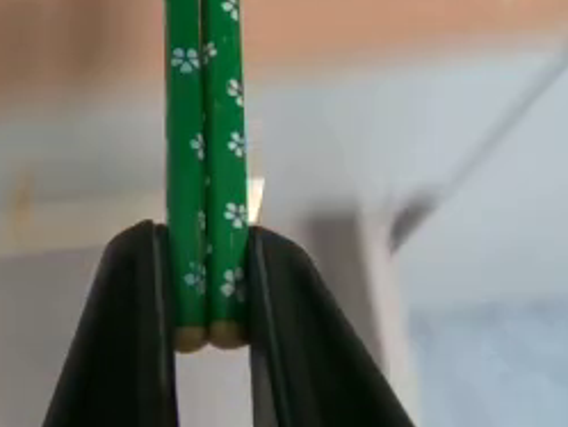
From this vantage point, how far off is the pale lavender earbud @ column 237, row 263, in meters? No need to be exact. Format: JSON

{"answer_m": null}

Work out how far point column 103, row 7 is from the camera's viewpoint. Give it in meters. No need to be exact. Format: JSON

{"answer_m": 0.27}

